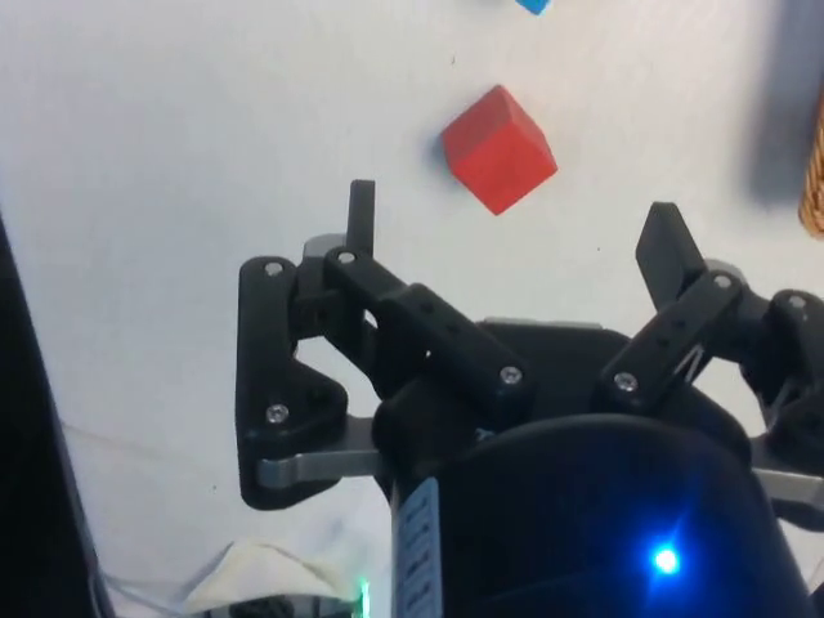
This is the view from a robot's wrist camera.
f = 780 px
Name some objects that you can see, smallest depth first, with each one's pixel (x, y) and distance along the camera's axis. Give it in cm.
- red cube: [493, 148]; 47.5 cm
- white cloth: [149, 149]; 51.6 cm

